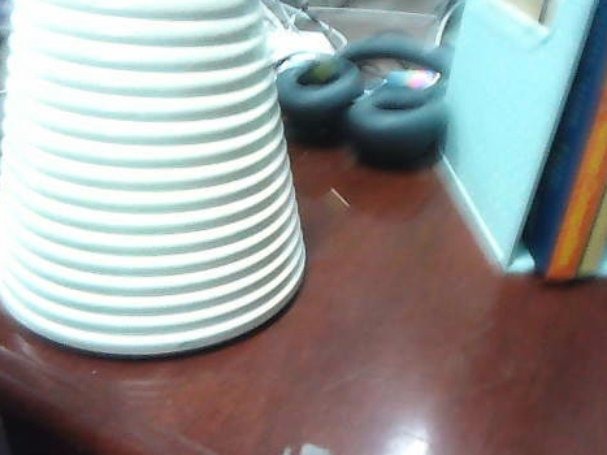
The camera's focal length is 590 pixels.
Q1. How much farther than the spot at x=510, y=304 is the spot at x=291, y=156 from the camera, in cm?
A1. About 16.7 centimeters.

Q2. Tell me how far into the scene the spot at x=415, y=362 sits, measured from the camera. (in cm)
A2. About 30.2 centimeters.

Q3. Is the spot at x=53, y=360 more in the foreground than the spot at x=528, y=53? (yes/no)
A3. Yes.

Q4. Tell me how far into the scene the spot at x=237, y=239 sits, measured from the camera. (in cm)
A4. About 29.6 centimeters.

